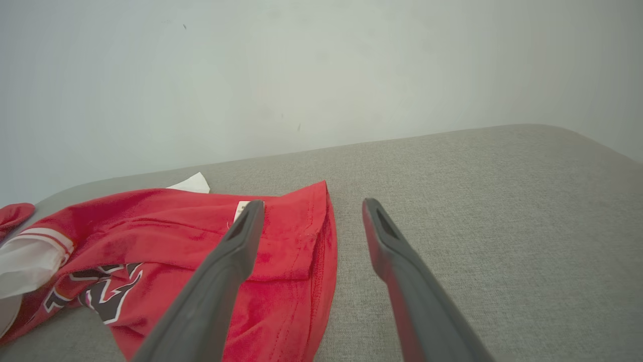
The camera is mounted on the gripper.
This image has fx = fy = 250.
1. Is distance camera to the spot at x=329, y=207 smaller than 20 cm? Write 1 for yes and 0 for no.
0
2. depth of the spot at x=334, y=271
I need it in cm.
~20.2 cm
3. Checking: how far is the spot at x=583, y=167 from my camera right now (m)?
~0.274 m
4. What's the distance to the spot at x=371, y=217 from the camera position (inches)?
~3.8 in
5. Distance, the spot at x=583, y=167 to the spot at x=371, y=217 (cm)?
~34.0 cm
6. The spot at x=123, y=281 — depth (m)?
~0.216 m
